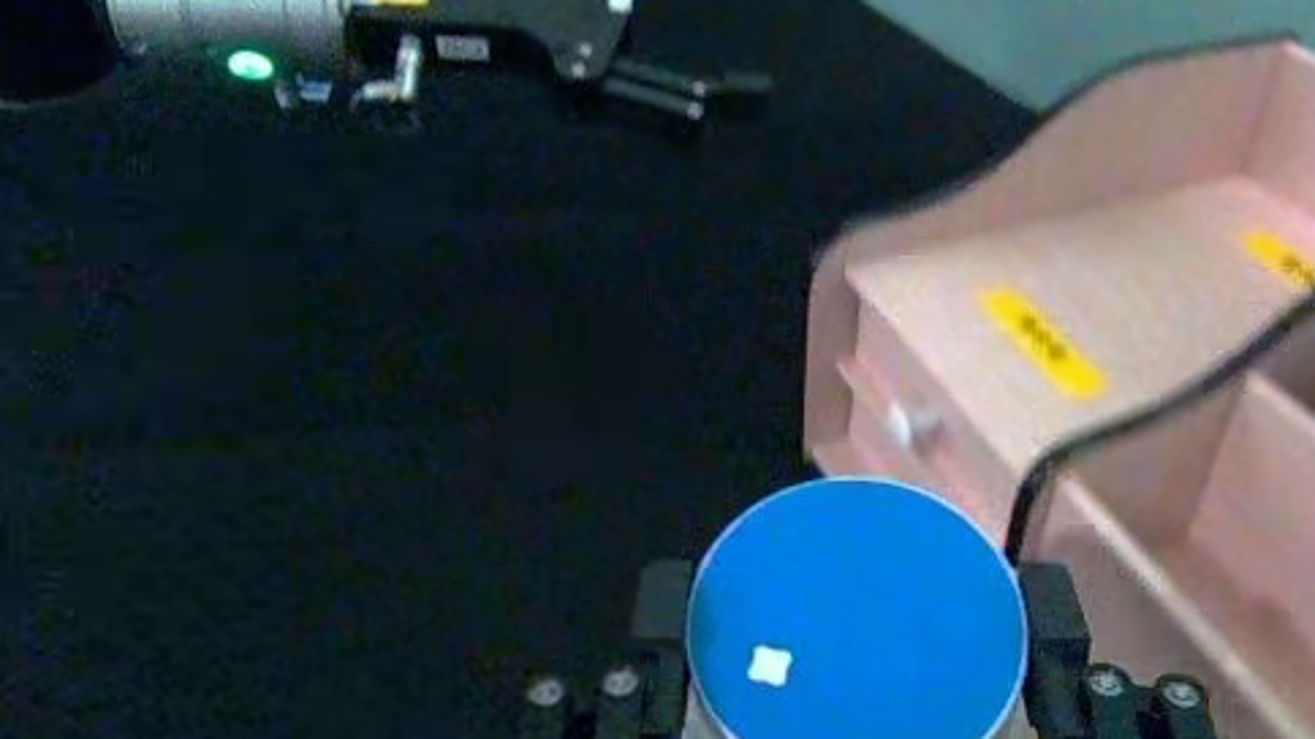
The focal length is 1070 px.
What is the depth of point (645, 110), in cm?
37.5
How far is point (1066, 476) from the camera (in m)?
0.26
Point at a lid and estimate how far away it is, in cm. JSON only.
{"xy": [857, 637], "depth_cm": 14.6}
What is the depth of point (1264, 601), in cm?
28.3
